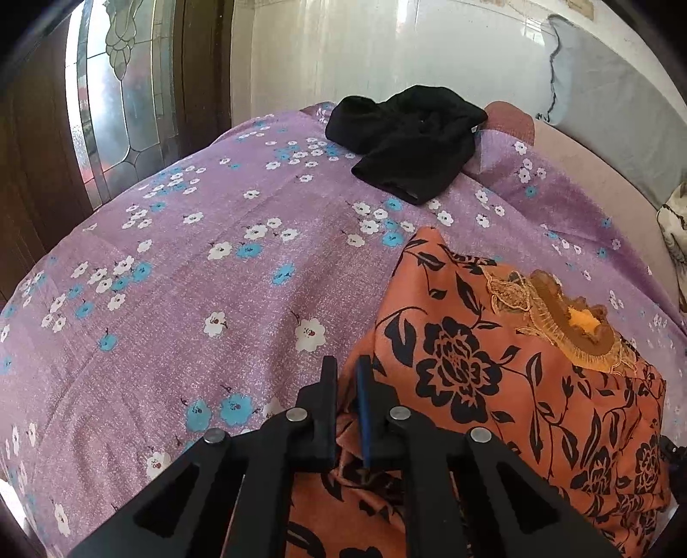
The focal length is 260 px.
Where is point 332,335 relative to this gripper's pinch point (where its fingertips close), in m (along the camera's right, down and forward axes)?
(-0.006, -0.007, 0.047)

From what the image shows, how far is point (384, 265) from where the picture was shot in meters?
0.233

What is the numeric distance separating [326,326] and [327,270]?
0.056m

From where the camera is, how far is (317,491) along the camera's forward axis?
0.106 meters

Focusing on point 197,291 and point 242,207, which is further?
point 242,207

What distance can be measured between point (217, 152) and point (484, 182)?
495 millimetres

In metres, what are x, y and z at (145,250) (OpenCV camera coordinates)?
(-0.205, -0.046, 0.216)

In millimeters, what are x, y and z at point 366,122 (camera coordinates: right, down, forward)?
(39, -267, 344)

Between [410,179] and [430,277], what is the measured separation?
0.741 feet

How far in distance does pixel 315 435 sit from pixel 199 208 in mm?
299

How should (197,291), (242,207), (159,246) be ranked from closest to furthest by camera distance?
(197,291)
(159,246)
(242,207)

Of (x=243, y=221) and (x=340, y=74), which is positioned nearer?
(x=243, y=221)

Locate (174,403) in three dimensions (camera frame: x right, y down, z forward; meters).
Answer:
(-0.102, 0.066, 0.128)

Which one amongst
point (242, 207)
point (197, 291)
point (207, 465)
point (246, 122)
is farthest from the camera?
point (246, 122)

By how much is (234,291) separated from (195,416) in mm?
101

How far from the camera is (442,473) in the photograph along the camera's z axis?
51 mm

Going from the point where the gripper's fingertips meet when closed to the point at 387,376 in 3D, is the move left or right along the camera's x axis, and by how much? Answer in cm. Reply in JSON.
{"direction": "right", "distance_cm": 2.4}

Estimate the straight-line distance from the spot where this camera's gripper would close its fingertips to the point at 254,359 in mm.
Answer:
62

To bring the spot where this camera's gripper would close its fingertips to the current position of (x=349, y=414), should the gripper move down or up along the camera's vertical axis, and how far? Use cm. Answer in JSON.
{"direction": "down", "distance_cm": 2.4}

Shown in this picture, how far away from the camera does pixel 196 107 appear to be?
0.608 m

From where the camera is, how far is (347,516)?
97 millimetres

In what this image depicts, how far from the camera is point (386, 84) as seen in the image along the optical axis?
579mm

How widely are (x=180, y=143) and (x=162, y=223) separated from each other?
2.141ft

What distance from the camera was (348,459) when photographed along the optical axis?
10.5 centimetres

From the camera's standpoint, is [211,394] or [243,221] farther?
[243,221]

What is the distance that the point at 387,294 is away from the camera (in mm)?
170

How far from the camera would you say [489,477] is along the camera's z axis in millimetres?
46
